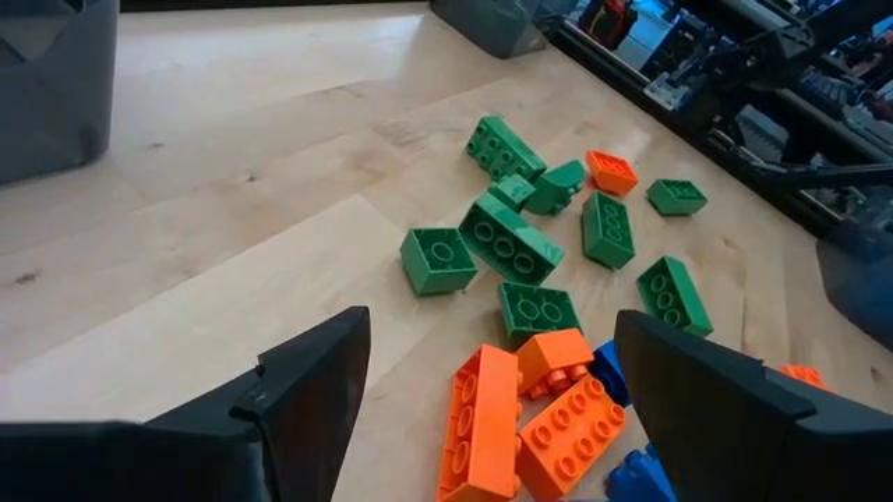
(1) Could the fingertips reach the orange block at (568, 434) by traveling at most 9.5 inches in a straight line?
Solution: yes
(2) How do I get the orange block at (568, 434) to the location of the blue block at (606, 370)? Answer in camera directions: left/right, up/down, forward/back. [inches] Positive means right and up and forward.
Solution: 1.1, 0.9, 1.3
